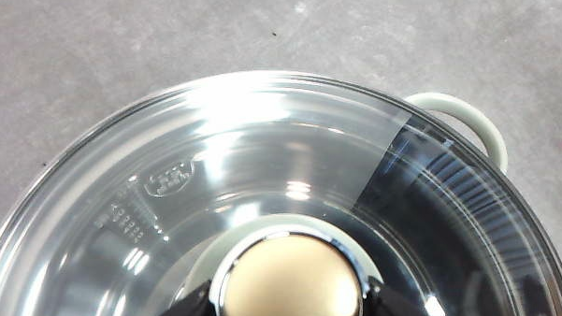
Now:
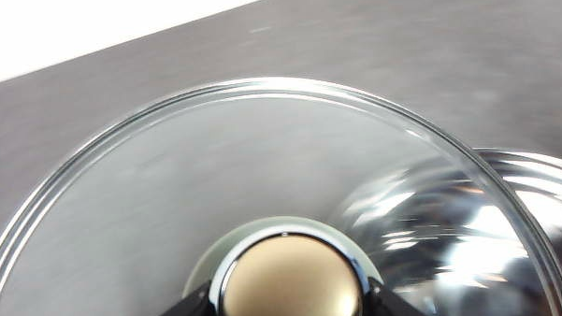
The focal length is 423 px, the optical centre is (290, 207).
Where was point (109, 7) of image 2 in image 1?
out of view
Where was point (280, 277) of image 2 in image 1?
moved
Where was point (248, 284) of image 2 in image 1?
moved
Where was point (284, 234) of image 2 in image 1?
moved
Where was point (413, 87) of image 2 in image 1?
[206, 8]
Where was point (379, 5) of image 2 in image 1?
out of view
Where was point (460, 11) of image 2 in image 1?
out of view
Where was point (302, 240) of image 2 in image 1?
moved
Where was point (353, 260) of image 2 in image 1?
moved
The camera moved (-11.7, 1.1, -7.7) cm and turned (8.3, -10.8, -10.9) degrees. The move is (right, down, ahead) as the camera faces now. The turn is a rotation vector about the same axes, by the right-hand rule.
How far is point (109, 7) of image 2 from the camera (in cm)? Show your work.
In image 1: out of view, so can't triangulate
Depth by eye ≈ 51.6 cm
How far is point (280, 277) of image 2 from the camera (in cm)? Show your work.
In image 1: it moved, so can't triangulate
Depth by eye ≈ 10.9 cm
